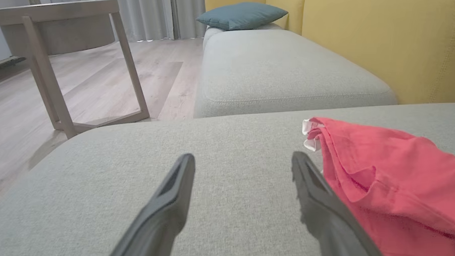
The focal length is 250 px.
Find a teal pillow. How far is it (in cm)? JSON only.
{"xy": [247, 15], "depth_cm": 159.4}
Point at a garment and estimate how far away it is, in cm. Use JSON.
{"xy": [422, 202], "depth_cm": 16.2}
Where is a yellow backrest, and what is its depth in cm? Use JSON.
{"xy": [440, 17], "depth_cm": 56.5}
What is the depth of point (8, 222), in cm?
26.5
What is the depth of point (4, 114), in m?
1.420
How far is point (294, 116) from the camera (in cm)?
45.1
